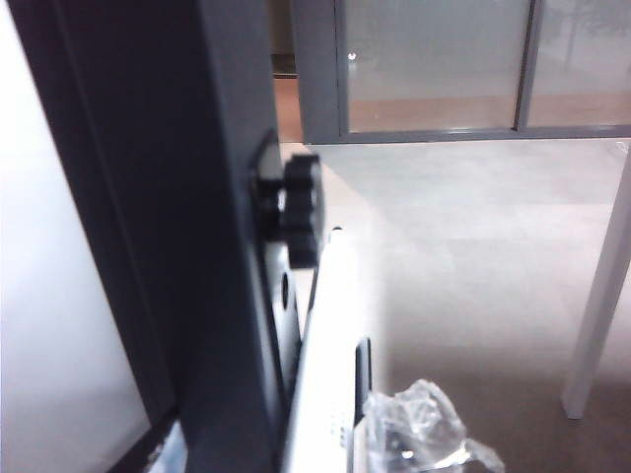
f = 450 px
### Compute the depth of the black knob at pixel (297, 209) in camera coordinates. I need it in centimeters.
8

### Say the depth of pixel (126, 200). I need it in centimeters.
7

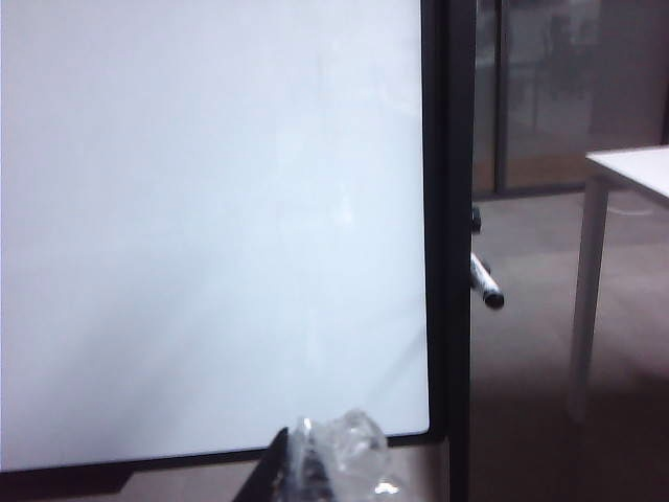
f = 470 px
### Compute the depth of pixel (517, 374) in camera coordinates. I need it in centimeters.
153

### Say the depth of the white table at pixel (627, 168). I need it in centimeters.
98

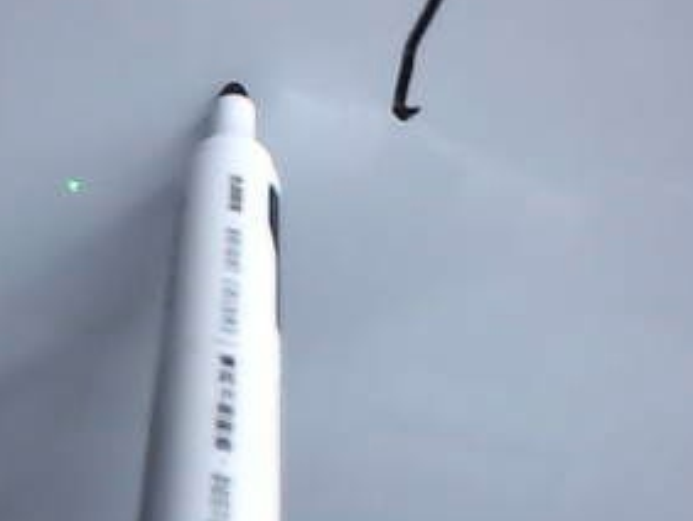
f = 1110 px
### Compute the depth of the marker pen at pixel (210, 514) in camera coordinates. I need it in centimeters.
11

### Say the depth of pixel (495, 369). I need it in centimeters.
18

